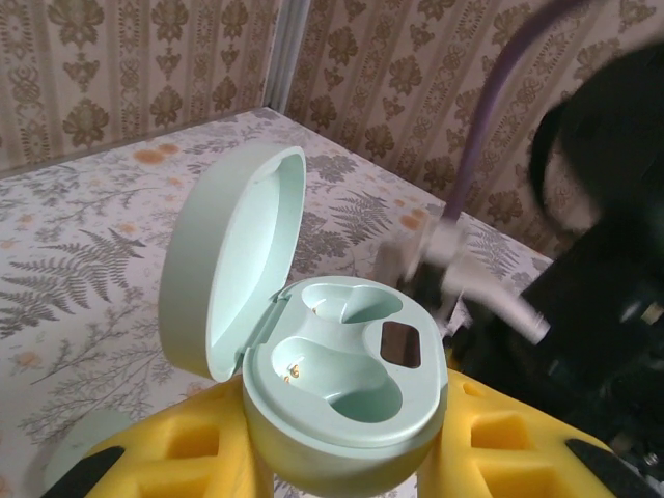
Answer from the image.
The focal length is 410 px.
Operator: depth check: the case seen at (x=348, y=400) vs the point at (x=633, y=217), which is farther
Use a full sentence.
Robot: In this photo, of the case seen at (x=348, y=400) and the point at (x=633, y=217), the more distant one is the point at (x=633, y=217).
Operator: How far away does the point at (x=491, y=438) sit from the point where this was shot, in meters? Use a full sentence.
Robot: Measured from the camera, the point at (x=491, y=438) is 0.070 m away.
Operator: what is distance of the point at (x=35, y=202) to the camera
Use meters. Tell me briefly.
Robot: The point at (x=35, y=202) is at a depth of 0.446 m.
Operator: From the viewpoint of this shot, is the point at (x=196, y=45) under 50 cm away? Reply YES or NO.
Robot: NO
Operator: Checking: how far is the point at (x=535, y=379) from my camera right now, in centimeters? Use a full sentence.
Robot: The point at (x=535, y=379) has a depth from the camera of 17.4 cm.
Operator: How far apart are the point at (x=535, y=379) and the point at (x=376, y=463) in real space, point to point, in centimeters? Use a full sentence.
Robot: Between the point at (x=535, y=379) and the point at (x=376, y=463), the distance is 14.0 cm.
